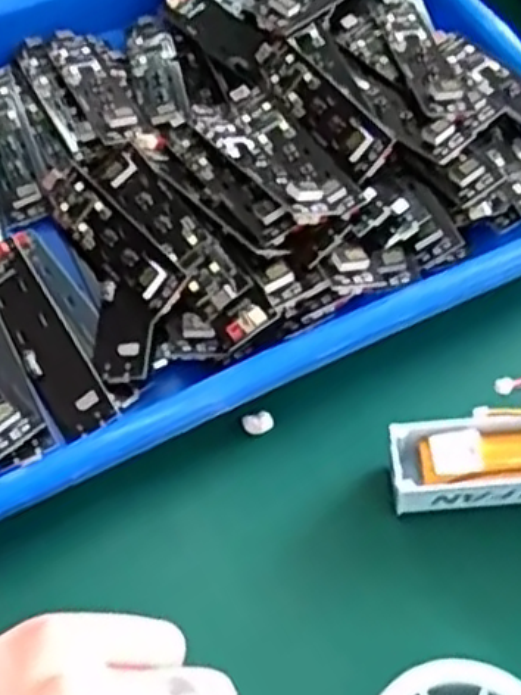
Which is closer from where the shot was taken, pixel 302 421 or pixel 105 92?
pixel 302 421

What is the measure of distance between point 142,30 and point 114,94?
5.8 cm

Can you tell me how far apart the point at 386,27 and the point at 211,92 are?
0.090 meters

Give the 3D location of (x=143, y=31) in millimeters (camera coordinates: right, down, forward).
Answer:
(-59, -160, 458)

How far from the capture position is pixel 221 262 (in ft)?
1.176

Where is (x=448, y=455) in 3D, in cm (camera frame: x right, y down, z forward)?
(6.7, 3.8, 33.0)

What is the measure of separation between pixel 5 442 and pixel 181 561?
8.0 centimetres

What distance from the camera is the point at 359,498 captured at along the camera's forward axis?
352 millimetres

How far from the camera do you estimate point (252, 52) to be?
1.401 feet

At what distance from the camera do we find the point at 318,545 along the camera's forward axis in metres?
0.351

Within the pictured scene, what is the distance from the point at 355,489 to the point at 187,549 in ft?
0.224

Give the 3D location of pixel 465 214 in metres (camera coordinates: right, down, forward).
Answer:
(0.086, -0.056, 0.382)

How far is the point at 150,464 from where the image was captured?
1.187 feet

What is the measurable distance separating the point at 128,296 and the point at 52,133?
108 mm

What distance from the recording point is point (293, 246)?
0.363 metres

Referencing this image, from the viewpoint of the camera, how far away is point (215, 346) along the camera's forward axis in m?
0.356

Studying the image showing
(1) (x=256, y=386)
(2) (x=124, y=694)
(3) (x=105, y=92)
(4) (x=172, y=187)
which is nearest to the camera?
(2) (x=124, y=694)

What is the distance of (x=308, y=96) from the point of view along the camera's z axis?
0.405m

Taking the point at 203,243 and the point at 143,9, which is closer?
the point at 203,243

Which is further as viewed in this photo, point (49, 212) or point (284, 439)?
point (49, 212)

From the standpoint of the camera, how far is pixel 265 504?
1.170 ft

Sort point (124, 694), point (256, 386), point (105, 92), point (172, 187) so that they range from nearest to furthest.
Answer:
point (124, 694) → point (256, 386) → point (172, 187) → point (105, 92)

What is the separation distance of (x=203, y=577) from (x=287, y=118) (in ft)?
0.660
